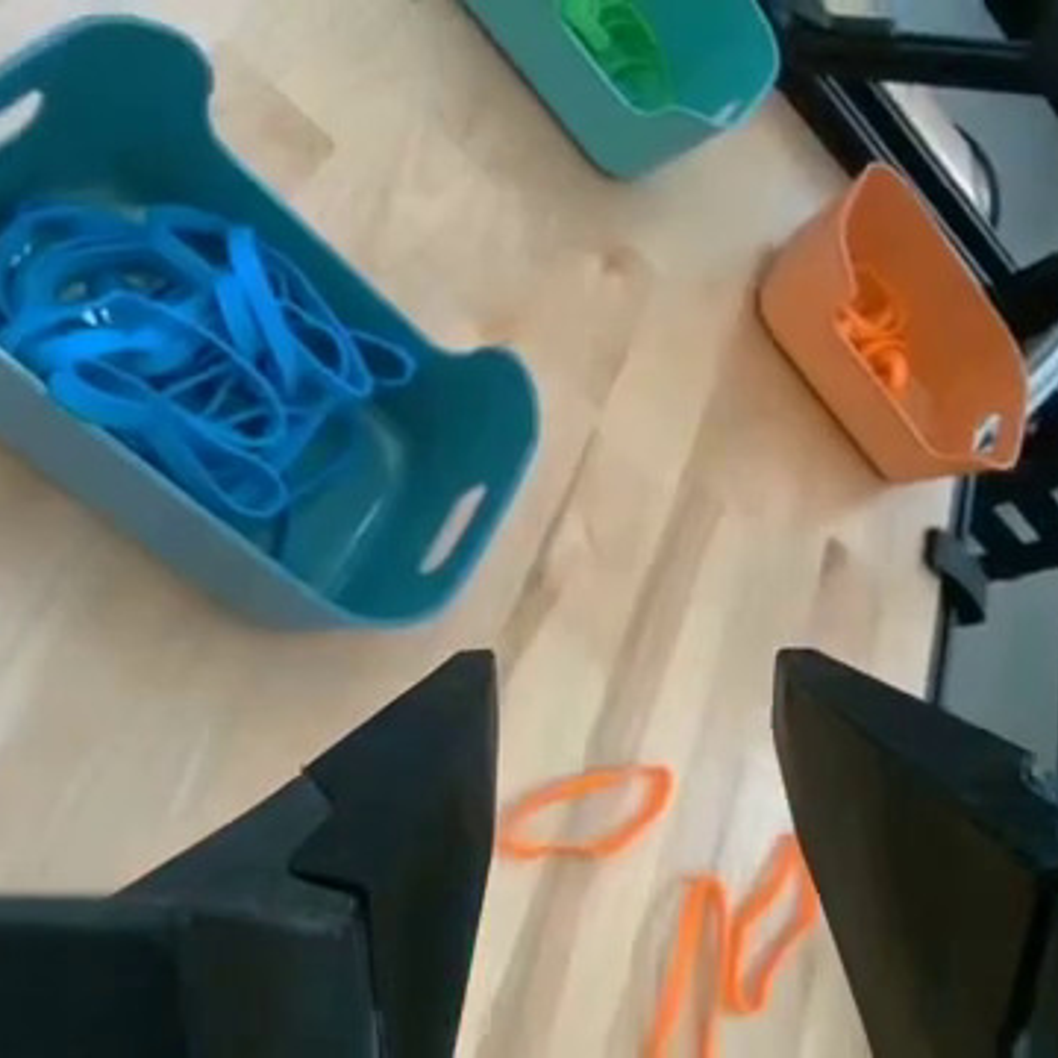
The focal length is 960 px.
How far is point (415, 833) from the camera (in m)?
0.068
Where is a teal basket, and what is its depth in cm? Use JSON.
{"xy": [77, 121], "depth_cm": 23.9}
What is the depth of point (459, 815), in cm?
8.2
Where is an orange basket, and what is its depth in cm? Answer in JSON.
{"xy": [880, 318], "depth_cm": 51.8}
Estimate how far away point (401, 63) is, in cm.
36.9
